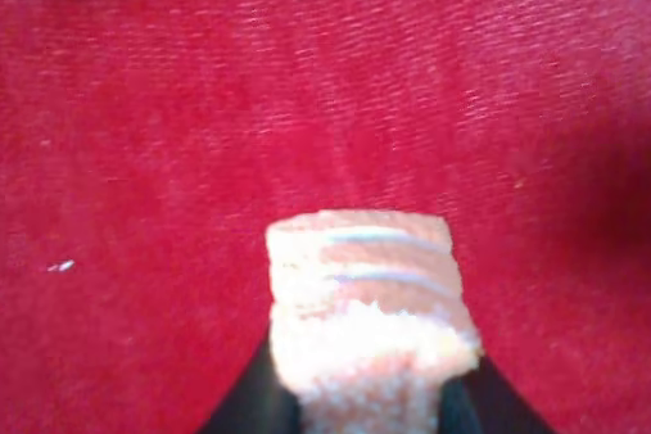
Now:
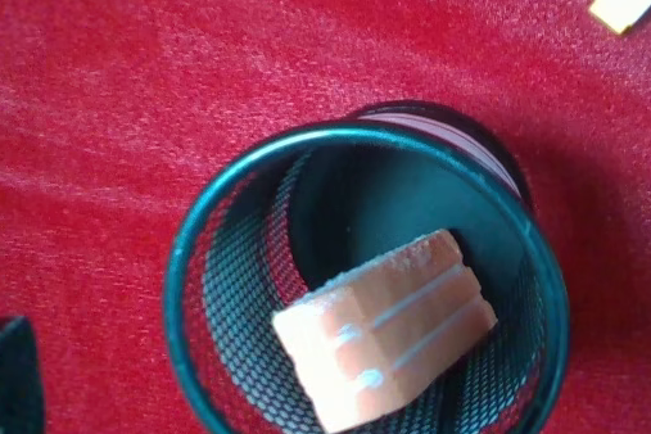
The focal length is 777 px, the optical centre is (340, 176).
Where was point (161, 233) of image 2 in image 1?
out of view
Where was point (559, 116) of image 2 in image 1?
out of view
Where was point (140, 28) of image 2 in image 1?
out of view
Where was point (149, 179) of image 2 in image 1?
out of view
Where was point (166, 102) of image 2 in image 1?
out of view
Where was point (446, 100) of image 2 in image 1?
out of view
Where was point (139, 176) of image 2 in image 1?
out of view
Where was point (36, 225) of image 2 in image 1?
out of view
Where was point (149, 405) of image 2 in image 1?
out of view
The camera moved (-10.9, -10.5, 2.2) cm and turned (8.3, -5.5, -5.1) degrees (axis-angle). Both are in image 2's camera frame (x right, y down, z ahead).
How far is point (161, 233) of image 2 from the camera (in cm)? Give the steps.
In image 1: out of view, so can't triangulate
Estimated depth ≈ 28.1 cm
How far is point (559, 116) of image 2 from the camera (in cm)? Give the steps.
In image 1: out of view, so can't triangulate
Estimated depth ≈ 24.6 cm
